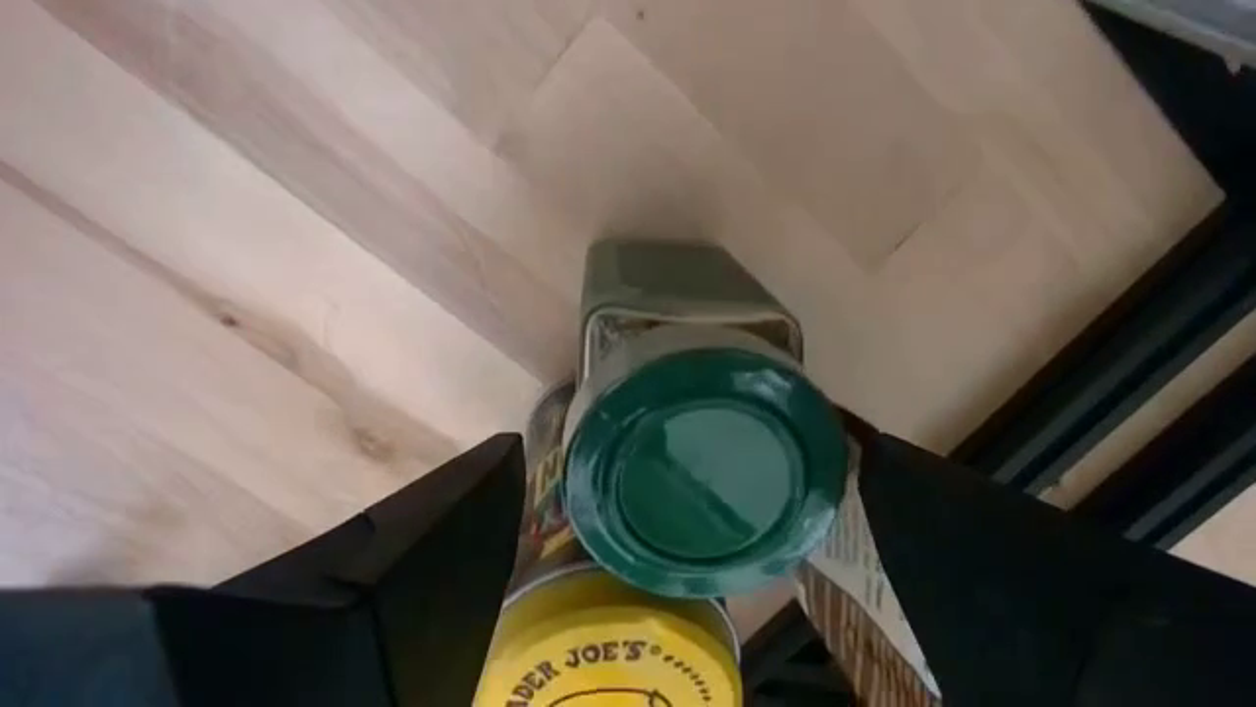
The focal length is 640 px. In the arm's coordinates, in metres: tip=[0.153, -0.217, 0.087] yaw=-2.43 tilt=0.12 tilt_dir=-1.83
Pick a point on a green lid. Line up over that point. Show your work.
Green lid: pixel (701, 468)
Spot straight below the gripper: (692, 471)
Gap right in the picture ≈ -0.001 m
Gap up in the picture ≈ 0.007 m
Picture right, in the arm's axes = (cos(yaw), sin(yaw)) = (cos(-2.43), sin(-2.43)) = (-0.757, -0.653)
Picture up, in the arm's axes = (-sin(yaw), cos(yaw)) = (0.653, -0.757)
Move = gap right × picture right + gap up × picture up = -0.001 × (-0.757, -0.653) + 0.007 × (0.653, -0.757) = (0.005, -0.005) m
Goal = tip + move = (0.153, -0.217) + (0.005, -0.005) = (0.158, -0.222) m
Distance to move = √(0.005² + (-0.005)²) = 0.007 m
Already lined up (within 0.02 m)? 0.007 < 0.02, so yes
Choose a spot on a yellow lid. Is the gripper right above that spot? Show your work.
Yellow lid: pixel (613, 654)
Spot straight below the gripper: (692, 471)
Gap right in the picture ≈ -0.014 m
Gap up in the picture ≈ -0.030 m
Picture right, in the arm's axes = (cos(yaw), sin(yaw)) = (cos(-2.43), sin(-2.43)) = (-0.757, -0.653)
Picture up, in the arm's axes = (-sin(yaw), cos(yaw)) = (0.653, -0.757)
Move = gap right × picture right + gap up × picture up = -0.014 × (-0.757, -0.653) + (-0.030) × (0.653, -0.757) = (-0.009, 0.032) m
Goal = tip + move = (0.153, -0.217) + (-0.009, 0.032) = (0.144, -0.185) m
Distance to move = √((-0.009)² + 0.032²) = 0.033 m
Lined up (within 0.02 m)? 0.033 ≥ 0.02, so no
